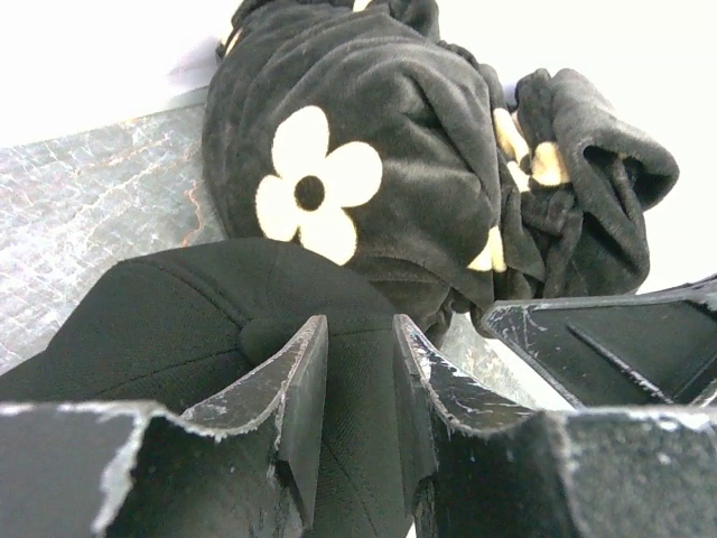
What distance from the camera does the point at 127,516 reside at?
31mm

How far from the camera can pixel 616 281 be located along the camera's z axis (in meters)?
0.362

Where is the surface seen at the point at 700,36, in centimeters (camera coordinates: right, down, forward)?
(27.3, -18.9, 35.3)

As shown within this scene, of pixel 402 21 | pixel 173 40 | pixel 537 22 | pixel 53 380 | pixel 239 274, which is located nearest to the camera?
pixel 53 380

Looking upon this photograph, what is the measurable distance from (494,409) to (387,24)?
35.5 centimetres

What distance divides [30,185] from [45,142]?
0.168 feet

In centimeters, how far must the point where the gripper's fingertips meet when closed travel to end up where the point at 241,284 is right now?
4.5

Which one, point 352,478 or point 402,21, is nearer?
point 352,478

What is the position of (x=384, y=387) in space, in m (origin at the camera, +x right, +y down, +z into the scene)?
(0.007, 0.043, 0.159)

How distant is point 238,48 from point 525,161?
27.5cm

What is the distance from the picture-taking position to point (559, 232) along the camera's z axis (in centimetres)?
33.1

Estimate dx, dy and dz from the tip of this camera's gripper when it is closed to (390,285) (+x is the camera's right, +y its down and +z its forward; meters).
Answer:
(0.022, -0.006, 0.196)

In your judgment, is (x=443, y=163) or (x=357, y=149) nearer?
(x=357, y=149)

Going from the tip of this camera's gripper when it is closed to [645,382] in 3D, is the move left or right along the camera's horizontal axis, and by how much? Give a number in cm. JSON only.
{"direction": "right", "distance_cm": 10.8}

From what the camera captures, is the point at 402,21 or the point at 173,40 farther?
the point at 173,40

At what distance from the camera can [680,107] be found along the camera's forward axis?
0.380m

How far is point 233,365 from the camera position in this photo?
13.9cm

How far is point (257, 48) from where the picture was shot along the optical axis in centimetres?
37.5

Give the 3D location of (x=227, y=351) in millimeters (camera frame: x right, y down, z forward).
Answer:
(-44, 27, 140)

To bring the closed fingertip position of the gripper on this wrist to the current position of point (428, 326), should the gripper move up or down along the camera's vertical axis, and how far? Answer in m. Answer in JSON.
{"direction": "down", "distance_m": 0.035}

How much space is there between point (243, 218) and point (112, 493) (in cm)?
33.3

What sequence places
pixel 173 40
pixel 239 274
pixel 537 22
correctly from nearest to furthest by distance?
pixel 239 274 < pixel 537 22 < pixel 173 40

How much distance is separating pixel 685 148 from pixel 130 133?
1.765 ft

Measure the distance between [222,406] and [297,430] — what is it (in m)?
0.015

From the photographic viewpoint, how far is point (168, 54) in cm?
46.3

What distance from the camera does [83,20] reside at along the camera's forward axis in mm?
362

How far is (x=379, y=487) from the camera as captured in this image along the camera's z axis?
0.465 feet
